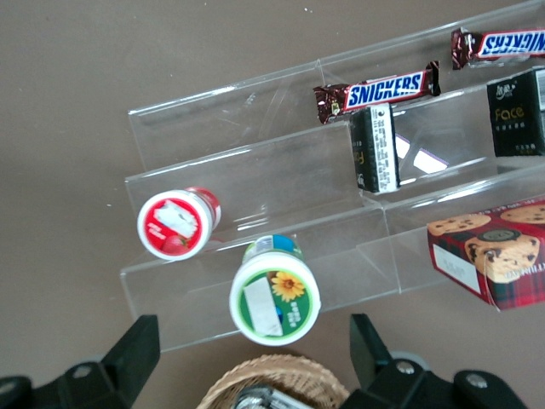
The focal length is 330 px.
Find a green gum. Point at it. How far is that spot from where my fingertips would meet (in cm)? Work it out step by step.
Where the fingertips would meet: at (255, 317), depth ~ 15.5 cm
Green gum: at (275, 299), depth ~ 19.5 cm
Forward = object depth - fingertip depth = 19.5 - 15.5 = 4.0 cm
Right of the fingertips ~ 0.9 cm
Down from the fingertips ~ 0.3 cm
Total distance = sqrt(forward**2 + right**2 + down**2) = sqrt(4.0**2 + 0.9**2 + 0.3**2) = 4.1 cm
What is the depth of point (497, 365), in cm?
45.3
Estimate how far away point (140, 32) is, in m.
0.398
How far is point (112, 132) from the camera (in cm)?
41.1
